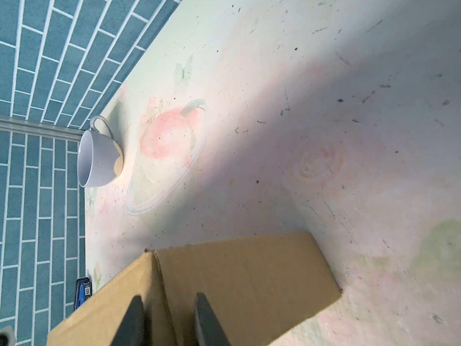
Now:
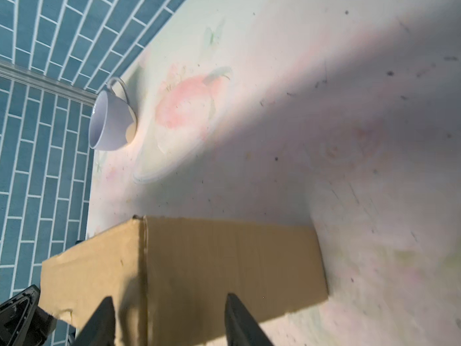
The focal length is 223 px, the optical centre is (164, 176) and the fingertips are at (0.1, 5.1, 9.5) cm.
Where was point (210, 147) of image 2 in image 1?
[195, 174]
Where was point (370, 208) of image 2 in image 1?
[345, 221]
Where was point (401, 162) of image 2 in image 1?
[363, 177]
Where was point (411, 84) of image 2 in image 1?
[359, 109]
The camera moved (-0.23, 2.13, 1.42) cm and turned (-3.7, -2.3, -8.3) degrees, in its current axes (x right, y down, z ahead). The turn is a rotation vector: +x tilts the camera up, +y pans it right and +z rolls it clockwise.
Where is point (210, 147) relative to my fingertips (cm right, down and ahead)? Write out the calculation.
Same point in image 1: (195, 174)
Lens distortion: small, but non-square pixels can throw off triangulation
Depth by eye ≈ 30.1 cm
Right of the camera ≈ 6.2 cm
Down from the camera ≈ -3.6 cm
From the fingertips = (right, down, depth) − fingertips = (6.2, -3.6, 30.1) − (0.1, 5.1, 9.5) = (6.1, -8.7, 20.6) cm
Between the fingers? no
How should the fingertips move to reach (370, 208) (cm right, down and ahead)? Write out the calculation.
Same point in image 1: (345, 221)
Lens distortion: small
With the camera's turn undone = (345, 221) rotated by (3.7, 2.3, 8.3) degrees = (350, 234)
Shift in y = 234 − 208 = 26 px
Pixels from centre = 234 − 176 = 58 px
Depth = (focal length × move down − pixels from centre × move ahead) ÷ shift = (223 × 2.13 − 58 × 1.42) ÷ 26 = (474.99 − 82.36) ÷ 26 = 392.63 ÷ 26 = 15.1 cm
Right of the camera ≈ 14.0 cm
Down from the camera ≈ 2.0 cm
From the fingertips = (right, down, depth) − fingertips = (14.0, 2.0, 15.1) − (0.1, 5.1, 9.5) = (13.9, -3.1, 5.6) cm
Between the fingers? no
